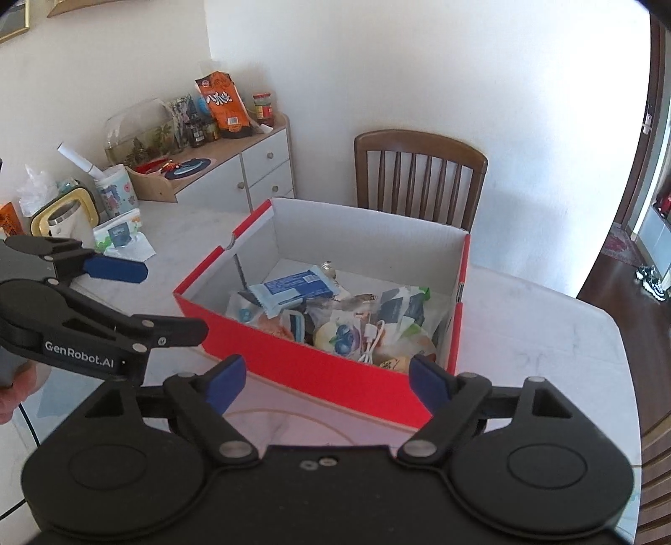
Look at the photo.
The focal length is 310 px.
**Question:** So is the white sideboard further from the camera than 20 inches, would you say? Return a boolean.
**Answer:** true

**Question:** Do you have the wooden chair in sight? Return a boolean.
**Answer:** true

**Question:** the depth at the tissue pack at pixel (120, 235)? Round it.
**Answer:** 19 inches

